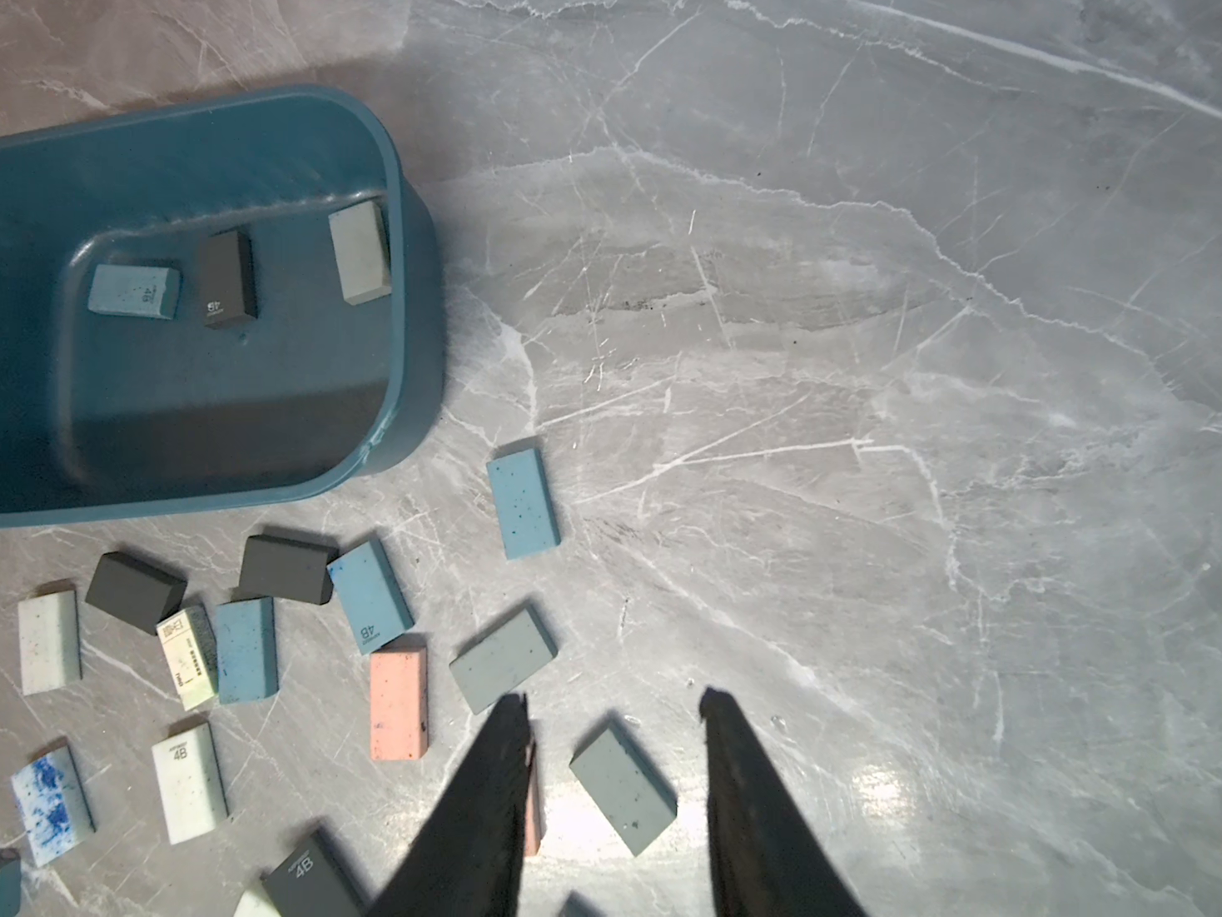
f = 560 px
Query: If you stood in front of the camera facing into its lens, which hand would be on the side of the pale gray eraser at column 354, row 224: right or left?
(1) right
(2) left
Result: (1) right
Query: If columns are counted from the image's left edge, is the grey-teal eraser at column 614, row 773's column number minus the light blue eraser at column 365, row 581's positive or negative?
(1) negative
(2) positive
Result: (2) positive
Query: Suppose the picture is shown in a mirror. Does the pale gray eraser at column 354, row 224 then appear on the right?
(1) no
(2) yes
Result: (2) yes
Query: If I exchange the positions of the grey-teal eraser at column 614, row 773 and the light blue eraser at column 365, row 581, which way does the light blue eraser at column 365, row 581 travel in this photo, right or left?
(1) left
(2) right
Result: (2) right
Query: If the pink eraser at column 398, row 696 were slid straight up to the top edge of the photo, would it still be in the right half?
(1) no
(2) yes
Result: (1) no
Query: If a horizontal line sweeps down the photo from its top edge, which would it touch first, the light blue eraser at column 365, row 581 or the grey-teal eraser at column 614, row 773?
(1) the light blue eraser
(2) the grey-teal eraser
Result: (1) the light blue eraser
